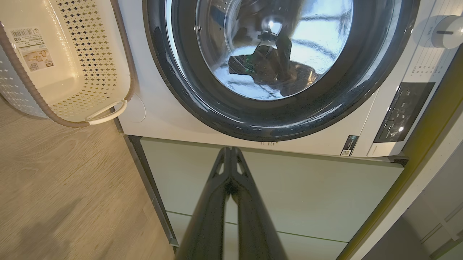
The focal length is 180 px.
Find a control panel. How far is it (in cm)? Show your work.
Location: (403, 111)
Edge pixels: (386, 142), (418, 83)
Size in pixels = sqrt((418 - 386)^2 + (142 - 83)^2) = 67 px
Physical size ≈ 14.2 cm
Distance = focal length * physical size / size in pixels = 180 * 14.2 / 67 = 38.1 cm
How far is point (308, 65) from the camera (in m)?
0.363
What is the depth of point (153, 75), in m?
0.439
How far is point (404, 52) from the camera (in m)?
0.309
